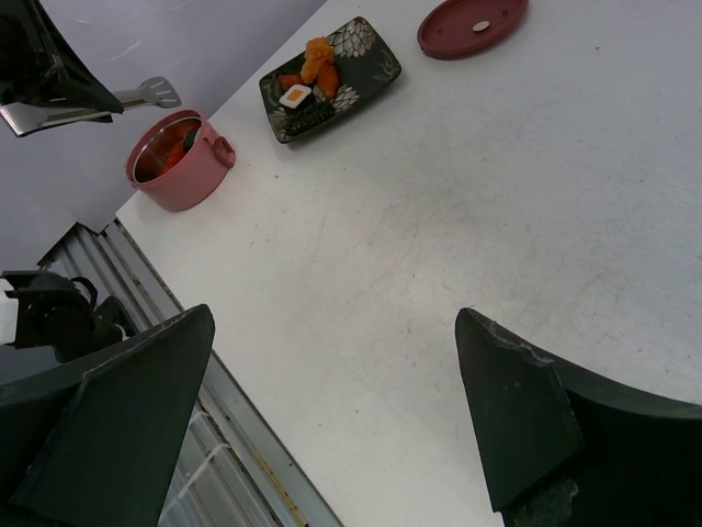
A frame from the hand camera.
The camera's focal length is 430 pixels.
Of the surface at (203, 270) and the surface at (629, 503), the one with the larger depth is the surface at (203, 270).
Measured from the camera, the surface at (376, 159) is 20.7 in away.
Between the surface at (531, 226) and the surface at (27, 192), the one that lies farther from the camera is the surface at (27, 192).
In the comparison between the surface at (626, 489) and the surface at (575, 123), the closer to the camera is the surface at (626, 489).
